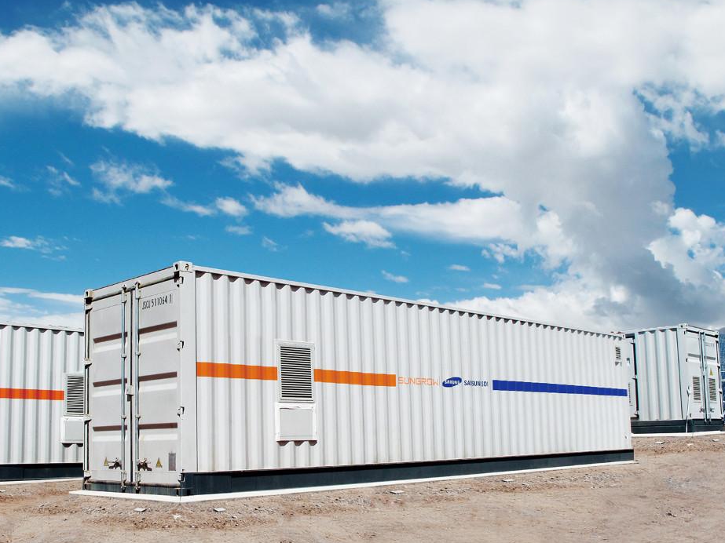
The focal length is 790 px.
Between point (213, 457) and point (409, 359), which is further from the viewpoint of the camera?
point (409, 359)

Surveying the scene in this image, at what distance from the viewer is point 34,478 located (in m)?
19.4

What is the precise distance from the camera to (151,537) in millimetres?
10634

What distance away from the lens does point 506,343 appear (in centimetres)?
1877

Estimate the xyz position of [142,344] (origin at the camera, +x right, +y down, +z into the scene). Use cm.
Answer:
(-380, 128, 1384)

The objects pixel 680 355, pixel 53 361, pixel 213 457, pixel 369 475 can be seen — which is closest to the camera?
pixel 213 457

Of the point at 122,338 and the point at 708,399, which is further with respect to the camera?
the point at 708,399

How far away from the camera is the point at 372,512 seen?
43.3 ft

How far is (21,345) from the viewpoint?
19.5 metres

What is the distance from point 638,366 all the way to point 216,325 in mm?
18899

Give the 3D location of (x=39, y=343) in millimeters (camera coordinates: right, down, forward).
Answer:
(-7918, 1781, 19803)

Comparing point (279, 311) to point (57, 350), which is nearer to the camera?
point (279, 311)

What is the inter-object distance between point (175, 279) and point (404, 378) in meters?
5.41

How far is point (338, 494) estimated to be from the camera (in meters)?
14.1

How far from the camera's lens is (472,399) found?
17.6 meters

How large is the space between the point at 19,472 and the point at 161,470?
26.1 ft

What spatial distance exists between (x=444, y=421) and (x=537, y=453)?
3539 mm

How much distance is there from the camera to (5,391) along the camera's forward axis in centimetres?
1912

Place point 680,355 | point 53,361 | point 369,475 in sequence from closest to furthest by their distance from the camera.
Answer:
point 369,475 → point 53,361 → point 680,355

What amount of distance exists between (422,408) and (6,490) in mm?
9385

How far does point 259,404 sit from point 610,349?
41.6 ft

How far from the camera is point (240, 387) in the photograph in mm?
13292

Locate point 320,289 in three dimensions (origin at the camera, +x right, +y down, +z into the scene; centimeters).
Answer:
(-79, 35, 1489)
